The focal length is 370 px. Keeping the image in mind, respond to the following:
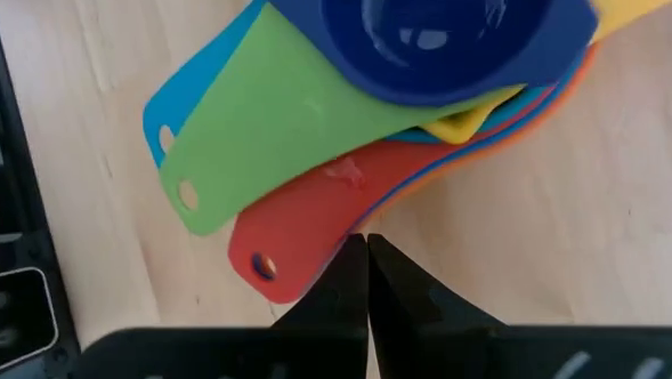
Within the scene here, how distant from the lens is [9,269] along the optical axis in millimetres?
181

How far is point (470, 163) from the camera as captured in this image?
0.492ft

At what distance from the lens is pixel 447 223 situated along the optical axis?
0.503 feet

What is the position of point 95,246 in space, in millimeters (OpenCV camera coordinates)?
(-130, 30, 198)

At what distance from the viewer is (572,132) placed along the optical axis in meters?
0.141

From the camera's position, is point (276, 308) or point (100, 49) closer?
point (276, 308)

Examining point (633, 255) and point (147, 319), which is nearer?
point (633, 255)

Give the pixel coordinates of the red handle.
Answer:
(342, 219)

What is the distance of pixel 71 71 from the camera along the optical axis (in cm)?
19.9

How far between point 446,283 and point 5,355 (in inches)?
7.88

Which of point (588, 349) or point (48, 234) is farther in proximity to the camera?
point (48, 234)

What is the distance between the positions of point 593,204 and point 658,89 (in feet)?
0.154

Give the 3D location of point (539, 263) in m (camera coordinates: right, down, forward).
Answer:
(0.080, 0.029, 0.145)

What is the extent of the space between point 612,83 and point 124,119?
0.719ft

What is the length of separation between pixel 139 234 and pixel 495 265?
6.73 inches

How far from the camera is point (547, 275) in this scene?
0.145m

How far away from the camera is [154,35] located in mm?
185

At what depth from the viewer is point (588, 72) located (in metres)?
0.138
